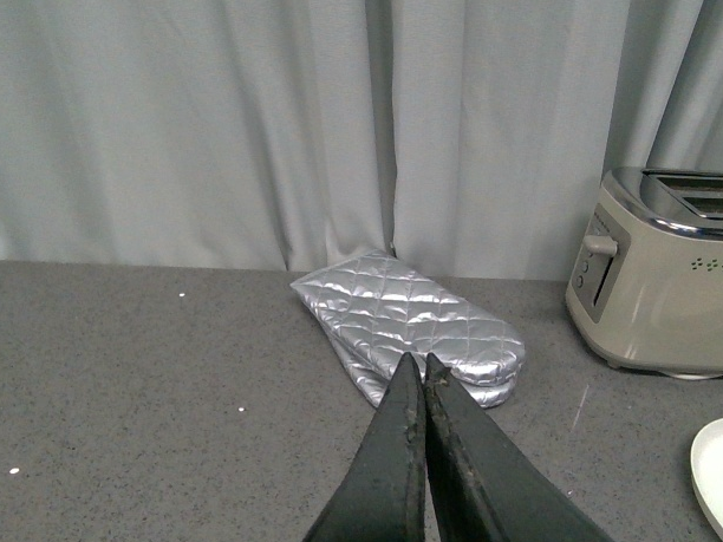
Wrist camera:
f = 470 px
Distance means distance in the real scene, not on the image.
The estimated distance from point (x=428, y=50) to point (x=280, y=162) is 22.7 cm.
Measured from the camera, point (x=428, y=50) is 50.4 cm away.
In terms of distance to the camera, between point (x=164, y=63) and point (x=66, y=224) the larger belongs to point (x=66, y=224).
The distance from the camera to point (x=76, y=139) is 60.2 cm.
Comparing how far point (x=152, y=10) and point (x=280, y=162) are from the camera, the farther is point (x=280, y=162).
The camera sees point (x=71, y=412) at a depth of 45.2 cm.
